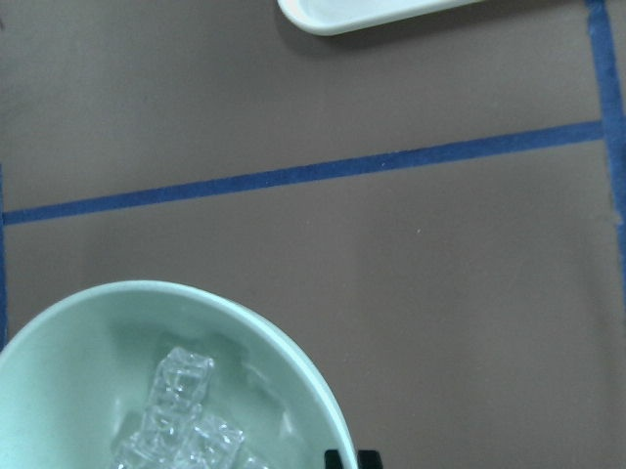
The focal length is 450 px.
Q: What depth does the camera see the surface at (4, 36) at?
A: 0.342 metres
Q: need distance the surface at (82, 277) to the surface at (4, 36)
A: 0.198 metres
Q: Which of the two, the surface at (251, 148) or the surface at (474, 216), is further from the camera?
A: the surface at (251, 148)
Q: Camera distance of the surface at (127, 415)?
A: 0.194 metres
